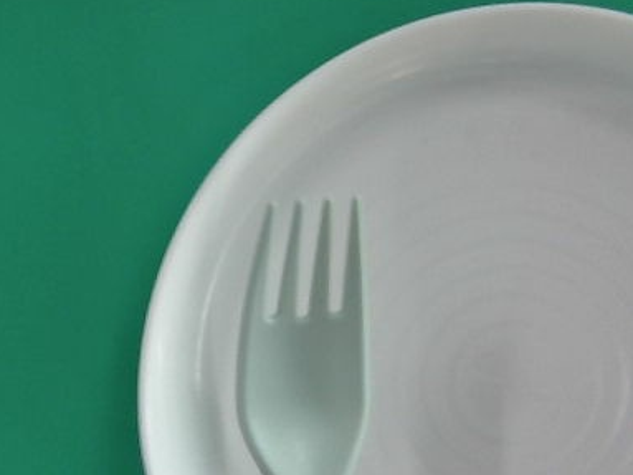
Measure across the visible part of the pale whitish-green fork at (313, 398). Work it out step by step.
True size ≈ 2.8 cm
Opposite edges: (238, 398), (366, 398)
Size in pixels = 366 - 238 = 128 px
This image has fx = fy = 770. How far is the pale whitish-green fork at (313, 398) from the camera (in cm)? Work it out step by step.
Depth = focal length · true size / size in pixels = 770 · 2.8 / 128 = 16.8 cm
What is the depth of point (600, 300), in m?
0.198
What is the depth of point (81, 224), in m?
0.193
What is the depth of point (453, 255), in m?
0.195
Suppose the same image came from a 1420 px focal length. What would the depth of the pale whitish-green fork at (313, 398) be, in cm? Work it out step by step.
Depth = focal length · true size / size in pixels = 1420 · 2.8 / 128 = 31.1 cm
